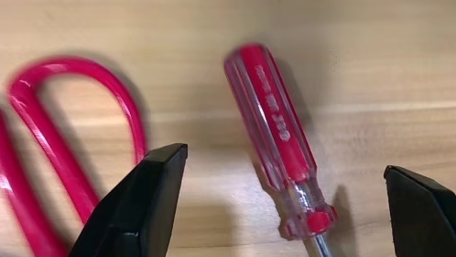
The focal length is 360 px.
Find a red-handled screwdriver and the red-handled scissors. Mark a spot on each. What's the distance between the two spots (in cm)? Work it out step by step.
Red-handled screwdriver: at (274, 115), depth: about 14.9 cm
Red-handled scissors: at (53, 142), depth: about 15.3 cm
Offset across the image: about 9.4 cm
Depth offset = 15.3 - 14.9 = 0.4 cm
Total distance = sqrt(offset across the image^2 + depth offset^2) = sqrt(9.4^2 + 0.4^2) = 9.4 cm
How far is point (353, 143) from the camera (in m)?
0.17
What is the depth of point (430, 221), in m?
0.10
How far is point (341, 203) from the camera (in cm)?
15.9
